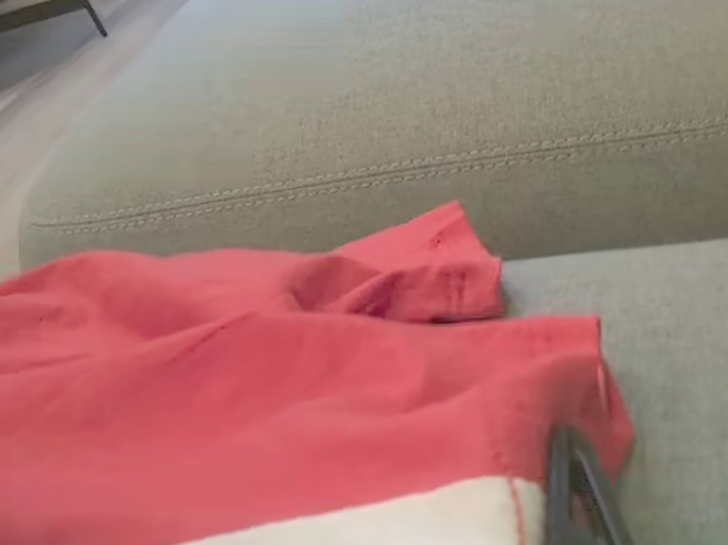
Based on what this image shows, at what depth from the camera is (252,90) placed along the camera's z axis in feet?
1.671

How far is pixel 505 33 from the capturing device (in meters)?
0.460

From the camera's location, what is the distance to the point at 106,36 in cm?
225.8

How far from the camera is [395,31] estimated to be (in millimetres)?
505

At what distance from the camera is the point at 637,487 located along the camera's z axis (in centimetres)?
15.4

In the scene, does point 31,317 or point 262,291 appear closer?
point 262,291

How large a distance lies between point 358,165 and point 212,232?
0.100m

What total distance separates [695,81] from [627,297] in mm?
225

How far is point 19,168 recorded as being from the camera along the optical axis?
165.0 cm

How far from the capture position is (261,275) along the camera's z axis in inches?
9.86

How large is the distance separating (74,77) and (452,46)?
176.8 centimetres

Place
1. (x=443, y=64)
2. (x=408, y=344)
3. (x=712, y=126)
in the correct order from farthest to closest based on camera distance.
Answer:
(x=443, y=64)
(x=712, y=126)
(x=408, y=344)

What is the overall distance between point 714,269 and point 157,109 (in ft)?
1.369

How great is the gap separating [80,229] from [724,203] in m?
0.393

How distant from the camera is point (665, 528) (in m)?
0.143

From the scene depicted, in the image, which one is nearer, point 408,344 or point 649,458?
point 649,458

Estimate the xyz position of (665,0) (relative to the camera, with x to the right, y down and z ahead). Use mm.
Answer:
(189, -173, 452)

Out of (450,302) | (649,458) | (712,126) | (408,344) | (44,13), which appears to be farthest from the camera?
(44,13)

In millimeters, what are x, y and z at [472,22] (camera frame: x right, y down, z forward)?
(71, -159, 484)

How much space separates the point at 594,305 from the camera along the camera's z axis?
22.3cm

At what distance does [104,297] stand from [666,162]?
0.280 m

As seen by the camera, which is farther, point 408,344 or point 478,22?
point 478,22

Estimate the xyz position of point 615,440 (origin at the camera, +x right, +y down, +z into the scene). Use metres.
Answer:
(0.058, 0.039, 0.158)
